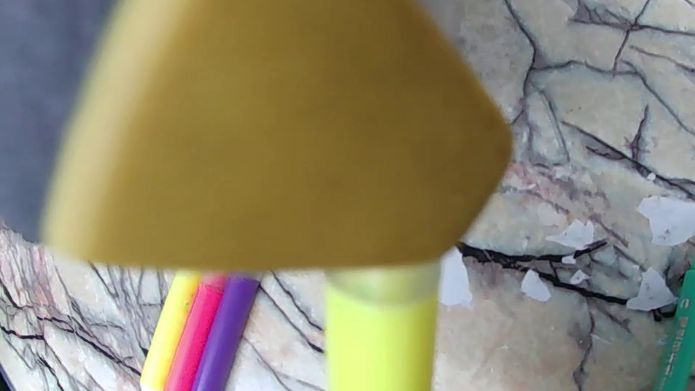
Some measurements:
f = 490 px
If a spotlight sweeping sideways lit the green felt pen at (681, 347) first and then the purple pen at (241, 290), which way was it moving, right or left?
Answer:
left
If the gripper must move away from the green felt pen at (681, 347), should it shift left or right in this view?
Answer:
left
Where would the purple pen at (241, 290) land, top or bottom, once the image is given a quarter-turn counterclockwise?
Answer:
bottom
